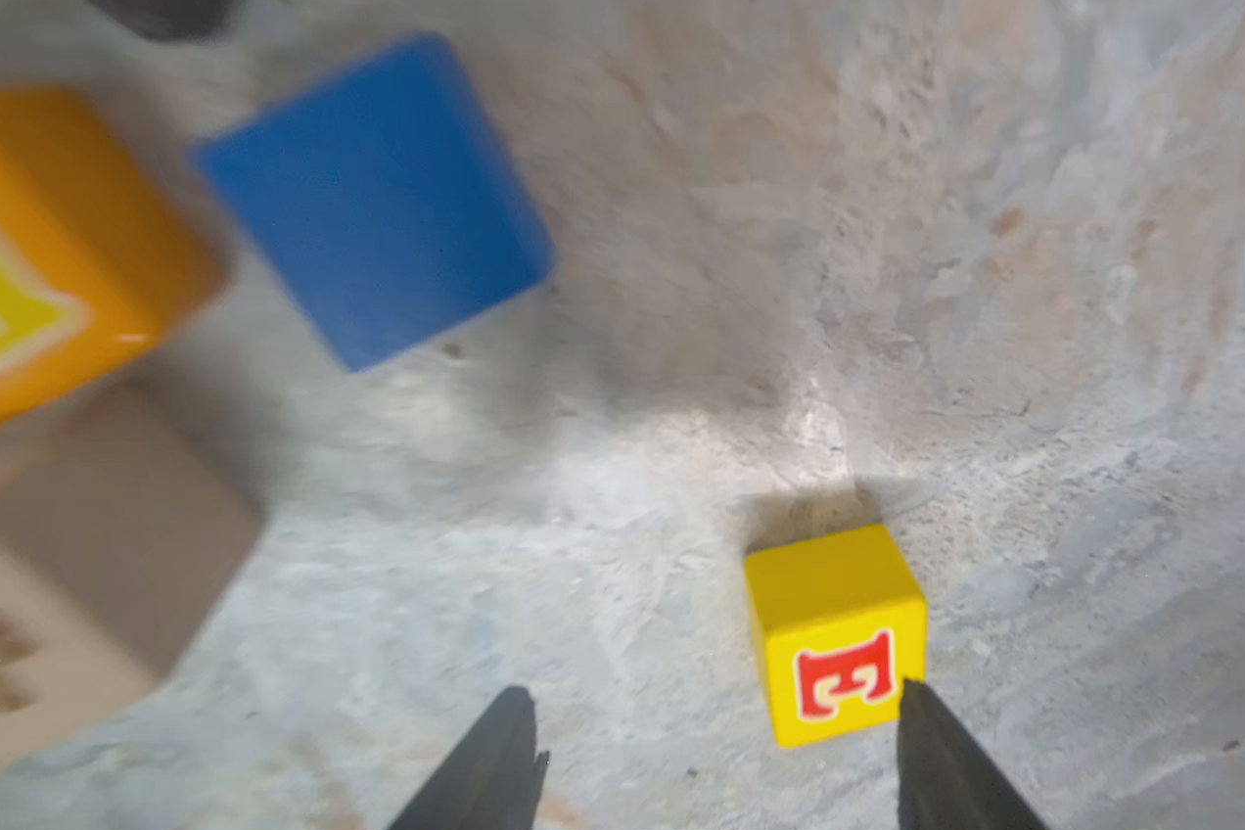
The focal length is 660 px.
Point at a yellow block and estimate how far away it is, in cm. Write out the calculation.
Pixel: (837, 599)
Endpoints: (757, 654), (927, 614)
Span in pixels = sqrt((927 - 757)^2 + (654 - 614)^2) = 175 px
Physical span: about 3.1 cm
Depth = focal length * physical span / span in pixels = 660 * 3.1 / 175 = 11.7 cm
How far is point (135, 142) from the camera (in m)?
0.083
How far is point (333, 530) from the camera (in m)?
0.109
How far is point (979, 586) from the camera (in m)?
0.138
